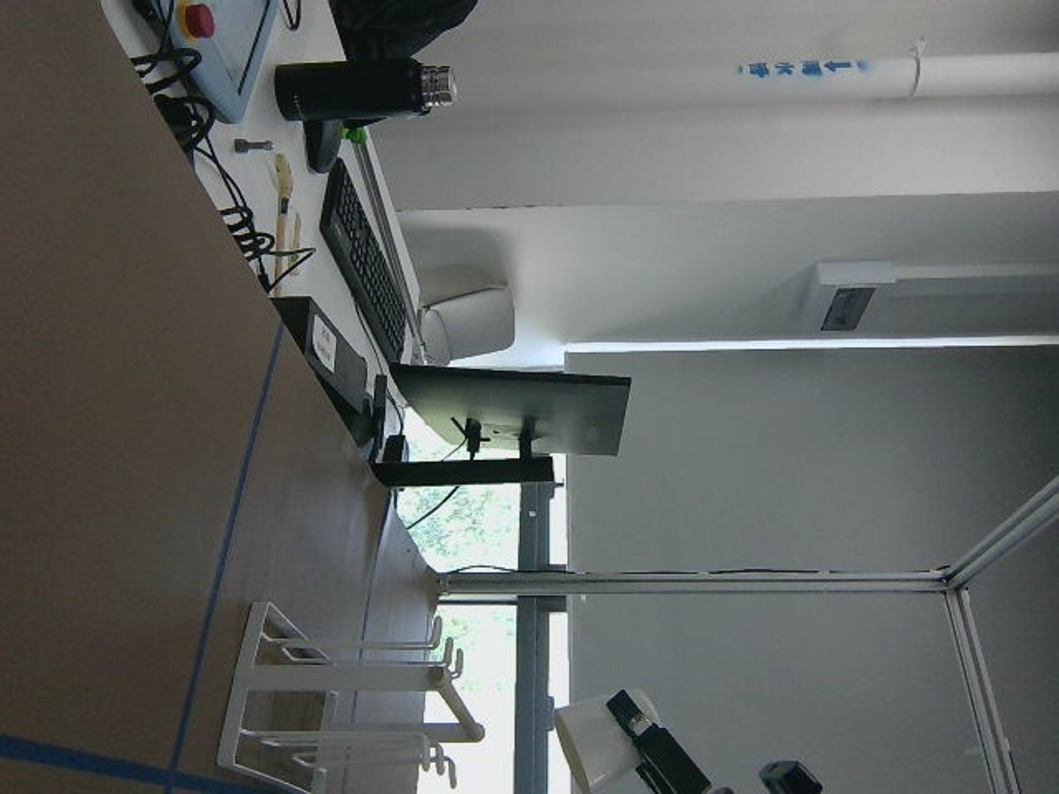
the dark flask @ (391,86) span: 227 millimetres.
the mouse @ (321,133) depth (from camera): 1086 millimetres.
farther one between the black keyboard @ (351,240) and the dark flask @ (391,86): The black keyboard.
depth to the big black monitor @ (538,414): 1123 millimetres.
